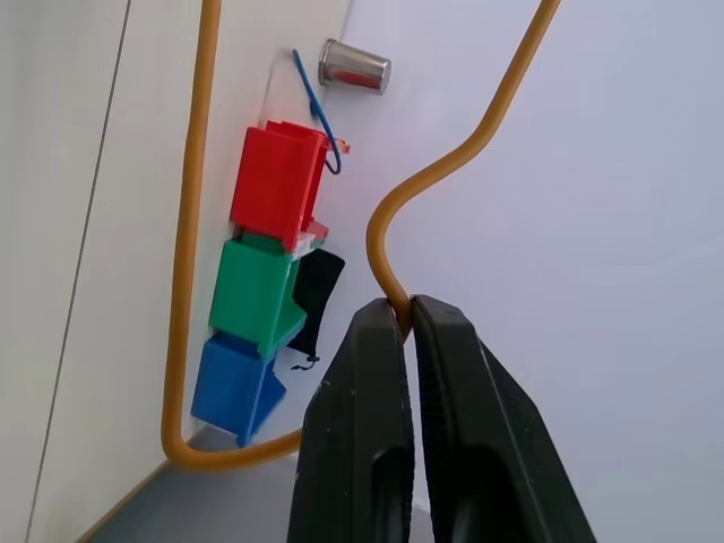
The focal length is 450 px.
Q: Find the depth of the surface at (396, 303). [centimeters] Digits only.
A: 9.5
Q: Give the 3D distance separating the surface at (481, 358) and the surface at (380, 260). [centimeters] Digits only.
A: 3.9
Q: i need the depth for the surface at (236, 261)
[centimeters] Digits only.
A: 49.2
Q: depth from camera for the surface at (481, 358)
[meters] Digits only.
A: 0.072
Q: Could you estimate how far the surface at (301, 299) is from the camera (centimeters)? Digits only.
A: 66.9
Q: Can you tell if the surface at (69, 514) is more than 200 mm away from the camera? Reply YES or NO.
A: YES
